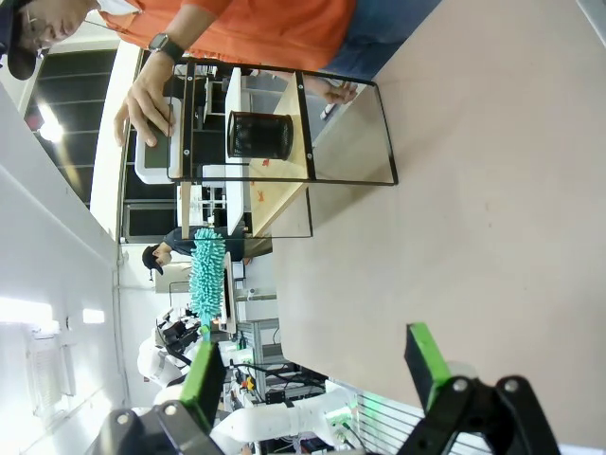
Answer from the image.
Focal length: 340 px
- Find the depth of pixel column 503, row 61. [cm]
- around 31.7 cm
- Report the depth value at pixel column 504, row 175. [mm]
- around 343 mm
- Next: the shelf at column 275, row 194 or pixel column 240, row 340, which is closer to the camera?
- the shelf at column 275, row 194
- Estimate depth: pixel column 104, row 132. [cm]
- around 456.2 cm
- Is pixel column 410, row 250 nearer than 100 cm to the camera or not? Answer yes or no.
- yes
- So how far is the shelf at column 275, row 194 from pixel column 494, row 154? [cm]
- around 41.6 cm
